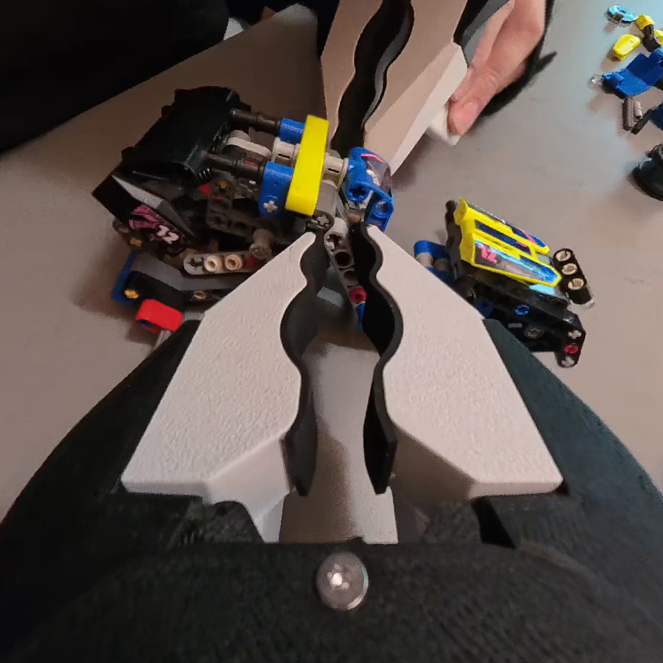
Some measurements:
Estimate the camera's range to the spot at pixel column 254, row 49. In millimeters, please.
249 mm
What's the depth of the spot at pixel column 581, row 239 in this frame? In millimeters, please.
226 mm
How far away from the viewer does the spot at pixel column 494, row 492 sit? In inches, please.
2.6 in
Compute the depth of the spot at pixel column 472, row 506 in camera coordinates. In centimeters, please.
6.5 cm
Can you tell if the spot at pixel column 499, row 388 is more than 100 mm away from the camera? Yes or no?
no
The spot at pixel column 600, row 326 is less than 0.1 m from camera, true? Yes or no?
no
